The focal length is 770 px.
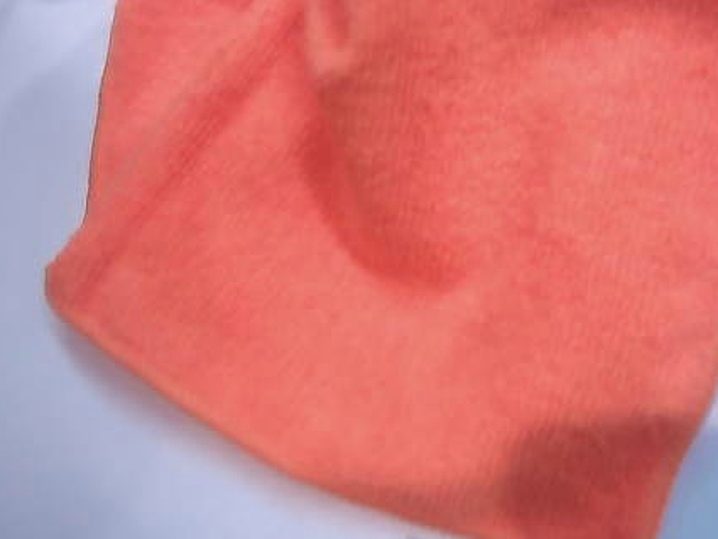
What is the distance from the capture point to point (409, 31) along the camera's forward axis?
16.7 cm

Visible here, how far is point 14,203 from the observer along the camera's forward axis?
0.774 ft

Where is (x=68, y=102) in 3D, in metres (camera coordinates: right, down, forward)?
(-0.086, -0.050, 0.239)

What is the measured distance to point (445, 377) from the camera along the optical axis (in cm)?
17.8

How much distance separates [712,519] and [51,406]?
0.562 feet

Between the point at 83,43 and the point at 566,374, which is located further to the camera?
the point at 83,43

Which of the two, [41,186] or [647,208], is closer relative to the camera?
[647,208]

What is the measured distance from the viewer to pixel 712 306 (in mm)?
162

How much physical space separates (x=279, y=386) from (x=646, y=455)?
87 millimetres

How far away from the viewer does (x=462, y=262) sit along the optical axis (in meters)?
0.178

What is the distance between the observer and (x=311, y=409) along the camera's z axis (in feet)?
0.605

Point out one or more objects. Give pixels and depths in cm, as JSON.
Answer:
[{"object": "cloth", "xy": [463, 195], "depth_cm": 17.5}]

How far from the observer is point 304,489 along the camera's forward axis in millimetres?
191

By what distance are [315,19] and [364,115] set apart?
32 mm

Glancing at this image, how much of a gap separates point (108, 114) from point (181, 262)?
51 mm

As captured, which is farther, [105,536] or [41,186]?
[41,186]

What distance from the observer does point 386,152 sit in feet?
0.565

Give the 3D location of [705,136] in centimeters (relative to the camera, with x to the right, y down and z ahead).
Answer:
(7.5, -2.9, 16.2)
